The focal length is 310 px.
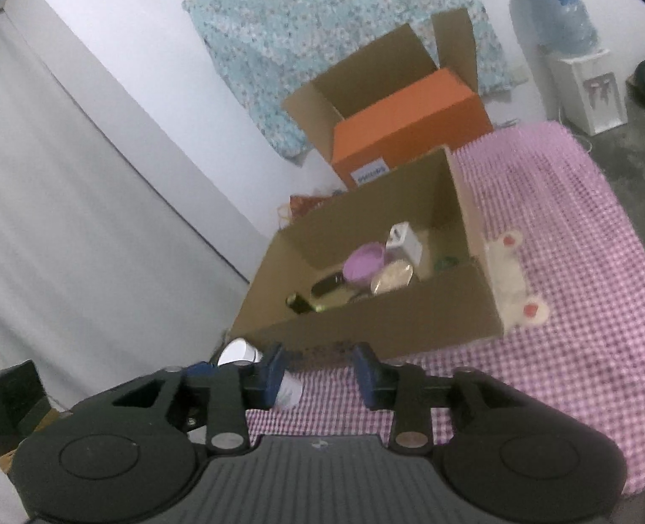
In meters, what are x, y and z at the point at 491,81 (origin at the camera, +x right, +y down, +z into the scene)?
(0.756, -0.819, 1.104)

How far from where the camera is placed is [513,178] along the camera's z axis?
16.16 inches

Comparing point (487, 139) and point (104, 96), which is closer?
point (487, 139)

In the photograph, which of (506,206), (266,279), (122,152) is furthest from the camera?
(122,152)

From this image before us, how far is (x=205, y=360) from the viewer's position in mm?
1316

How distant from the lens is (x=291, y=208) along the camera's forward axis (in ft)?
4.524

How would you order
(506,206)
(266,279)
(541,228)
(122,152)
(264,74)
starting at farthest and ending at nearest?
(264,74) > (122,152) > (266,279) > (506,206) > (541,228)

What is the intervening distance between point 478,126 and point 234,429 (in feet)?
2.611

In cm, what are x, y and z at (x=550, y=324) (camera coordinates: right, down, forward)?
(21.9, 5.8, 24.2)

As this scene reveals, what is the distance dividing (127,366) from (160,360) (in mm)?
161

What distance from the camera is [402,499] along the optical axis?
0.039 m

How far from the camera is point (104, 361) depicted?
36.47 inches

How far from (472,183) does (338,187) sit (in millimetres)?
1280

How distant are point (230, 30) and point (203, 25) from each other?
16.2 cm

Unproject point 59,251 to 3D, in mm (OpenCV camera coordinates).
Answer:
(-986, -53, 881)

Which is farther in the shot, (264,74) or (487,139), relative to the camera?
(264,74)

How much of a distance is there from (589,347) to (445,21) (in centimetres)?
88.2

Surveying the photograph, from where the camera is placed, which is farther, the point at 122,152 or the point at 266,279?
the point at 122,152

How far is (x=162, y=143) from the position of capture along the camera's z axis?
3.455ft

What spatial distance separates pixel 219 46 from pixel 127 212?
3.034ft

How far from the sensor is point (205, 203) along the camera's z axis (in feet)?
4.029

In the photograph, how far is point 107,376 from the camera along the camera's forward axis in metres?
0.915

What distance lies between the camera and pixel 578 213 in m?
0.289
